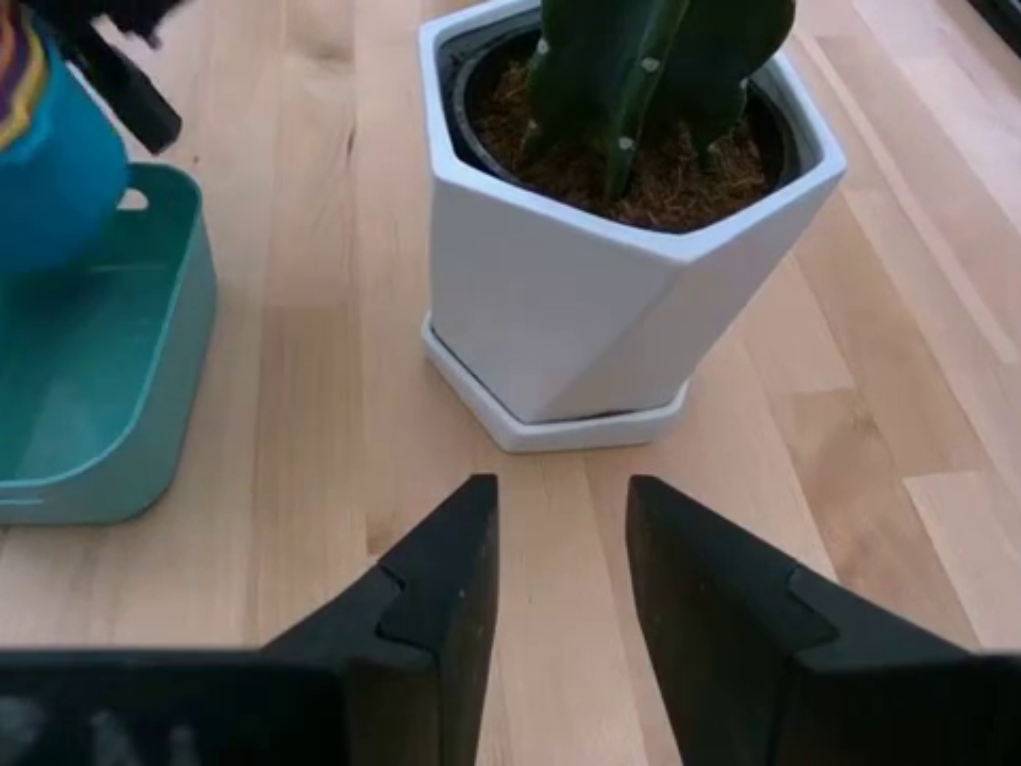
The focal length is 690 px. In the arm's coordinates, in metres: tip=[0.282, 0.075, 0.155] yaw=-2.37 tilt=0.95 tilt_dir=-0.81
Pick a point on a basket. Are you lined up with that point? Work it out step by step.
Basket: pixel (43, 371)
Where the gripper would land, going straight down: (528, 691)
Offset right in the image ~ -0.219 m
Offset up in the image ~ 0.129 m
Image right, in the arm's axes = (cos(yaw), sin(yaw)) = (cos(-2.37), sin(-2.37)) = (-0.717, -0.697)
Image up, in the arm's axes = (-sin(yaw), cos(yaw)) = (0.697, -0.717)
Move = offset right * image right + offset up * image up = -0.219 * (-0.717, -0.697) + 0.129 * (0.697, -0.717) = (0.247, 0.060) m
Goal = tip + move = (0.282, 0.075) + (0.247, 0.060) = (0.529, 0.135) m
Distance to move = sqrt(0.247**2 + 0.060**2) = 0.254 m
Lined up (within 0.02 m)? 0.254 >= 0.02, so no
